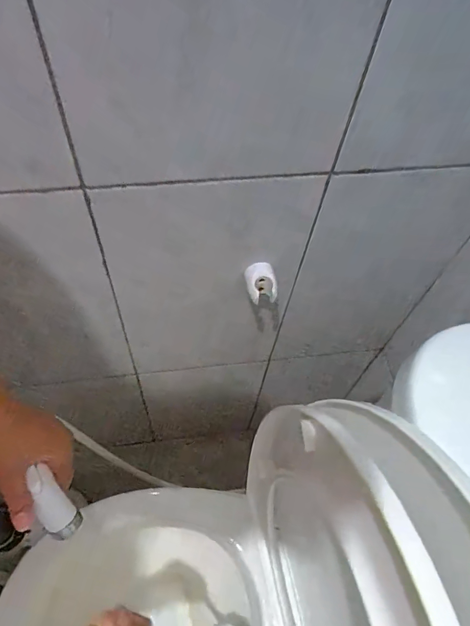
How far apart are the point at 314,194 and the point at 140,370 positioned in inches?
17.19

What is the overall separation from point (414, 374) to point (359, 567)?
0.531 ft

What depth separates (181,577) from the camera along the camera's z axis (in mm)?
722

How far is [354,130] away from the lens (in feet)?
1.362

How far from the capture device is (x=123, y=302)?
0.558 m

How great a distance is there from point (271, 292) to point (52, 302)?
0.274 m

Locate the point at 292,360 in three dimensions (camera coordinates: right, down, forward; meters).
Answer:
(0.107, 0.092, 0.765)

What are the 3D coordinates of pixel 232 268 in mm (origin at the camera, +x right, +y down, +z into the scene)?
(-5, -57, 541)

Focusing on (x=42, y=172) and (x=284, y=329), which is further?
(x=284, y=329)

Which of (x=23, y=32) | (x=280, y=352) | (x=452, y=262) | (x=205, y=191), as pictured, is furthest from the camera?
(x=280, y=352)

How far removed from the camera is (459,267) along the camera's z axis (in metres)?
0.589

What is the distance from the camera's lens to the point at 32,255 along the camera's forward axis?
437mm

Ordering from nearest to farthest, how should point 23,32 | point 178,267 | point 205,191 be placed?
1. point 23,32
2. point 205,191
3. point 178,267

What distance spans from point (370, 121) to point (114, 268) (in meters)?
0.327

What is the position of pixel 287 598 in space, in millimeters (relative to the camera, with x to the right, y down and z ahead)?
(64, 353, 464)

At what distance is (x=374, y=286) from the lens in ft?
2.065

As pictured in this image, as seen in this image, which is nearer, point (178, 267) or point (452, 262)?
point (178, 267)

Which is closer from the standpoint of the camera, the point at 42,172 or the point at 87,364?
the point at 42,172

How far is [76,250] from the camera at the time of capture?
45.0cm

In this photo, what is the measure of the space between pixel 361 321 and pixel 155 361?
36.2 centimetres

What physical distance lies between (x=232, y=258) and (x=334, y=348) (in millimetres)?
312

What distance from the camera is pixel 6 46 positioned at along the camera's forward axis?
0.970ft

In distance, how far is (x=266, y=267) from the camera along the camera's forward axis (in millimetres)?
531
